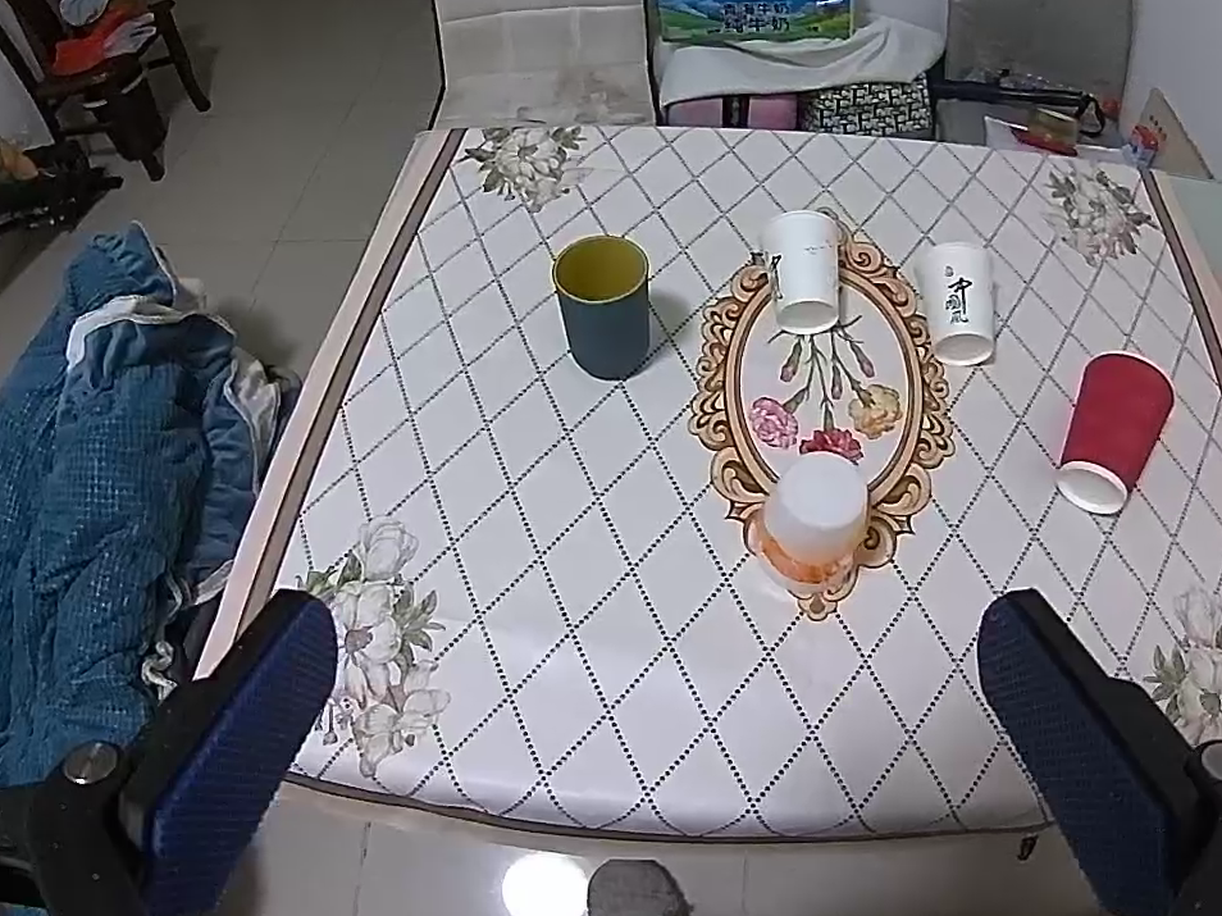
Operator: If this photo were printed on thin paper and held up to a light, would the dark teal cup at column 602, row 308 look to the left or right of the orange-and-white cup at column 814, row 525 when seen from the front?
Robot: left
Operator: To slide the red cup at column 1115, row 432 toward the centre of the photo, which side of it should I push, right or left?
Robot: right
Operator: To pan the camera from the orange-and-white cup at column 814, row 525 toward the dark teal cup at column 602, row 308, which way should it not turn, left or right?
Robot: right
